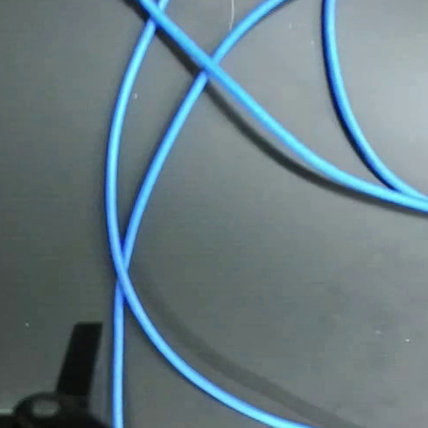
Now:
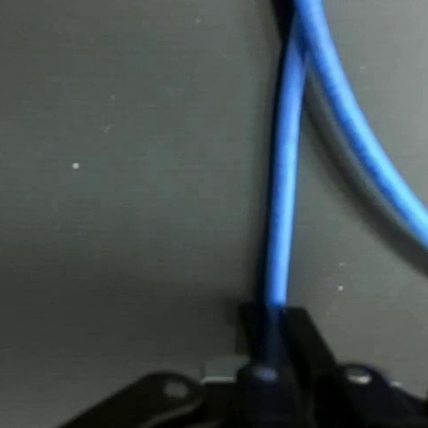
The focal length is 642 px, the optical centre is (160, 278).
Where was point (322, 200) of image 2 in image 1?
[138, 344]
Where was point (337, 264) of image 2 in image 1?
[146, 372]
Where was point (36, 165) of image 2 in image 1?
[15, 323]
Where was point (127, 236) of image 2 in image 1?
[53, 355]
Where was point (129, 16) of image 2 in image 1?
[56, 267]
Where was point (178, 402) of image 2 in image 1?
on the gripper
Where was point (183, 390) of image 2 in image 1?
on the gripper
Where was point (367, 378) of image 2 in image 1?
on the gripper
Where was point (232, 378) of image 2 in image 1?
on the gripper
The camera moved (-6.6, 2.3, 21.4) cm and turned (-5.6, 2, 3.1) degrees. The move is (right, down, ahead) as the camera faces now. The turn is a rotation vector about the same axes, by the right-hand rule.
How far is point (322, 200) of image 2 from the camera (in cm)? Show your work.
Match in image 1: (138, 344)
Lens distortion: small
Corrected for the turn = (138, 344) rotated by (5.6, -2, -3.1) degrees = (118, 283)
Shift in x = 118 − 322 = -204 px
Pixels from centre = 118 − 160 = -42 px
Depth = (focal length × move right − pixels from centre × move ahead) ÷ shift = (642 × (-6.6) − (-42) × 21.4) ÷ (-204) = (-4237.2 − (-898.8)) ÷ (-204) = -3338.4 ÷ (-204) = 16.4 cm
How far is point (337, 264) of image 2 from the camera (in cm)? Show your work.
Match in image 1: (146, 372)
Lens distortion: small
Corrected for the turn = (146, 372) rotated by (5.6, -2, -3.1) degrees = (127, 310)
Shift in x = 127 − 337 = -210 px
Pixels from centre = 127 − 160 = -33 px
Depth = (focal length × move right − pixels from centre × move ahead) ÷ shift = (642 × (-6.6) − (-33) × 21.4) ÷ (-210) = (-4237.2 − (-706.2)) ÷ (-210) = -3531 ÷ (-210) = 16.8 cm
